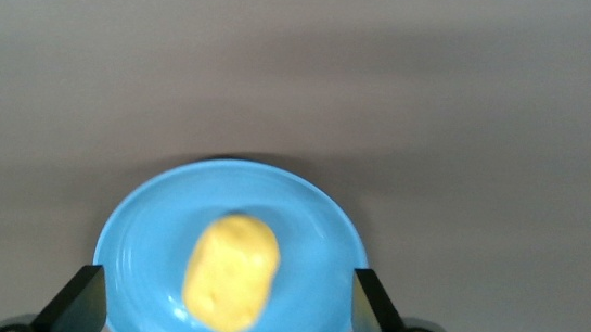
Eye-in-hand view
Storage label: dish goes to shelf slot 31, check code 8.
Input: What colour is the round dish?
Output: The round dish is blue.
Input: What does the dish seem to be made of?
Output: Smooth, shiny plastic
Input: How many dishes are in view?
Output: There is one dish in view.
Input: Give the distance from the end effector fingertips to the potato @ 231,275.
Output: Around 106 mm.
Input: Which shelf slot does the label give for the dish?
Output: The label gives shelf slot 31.
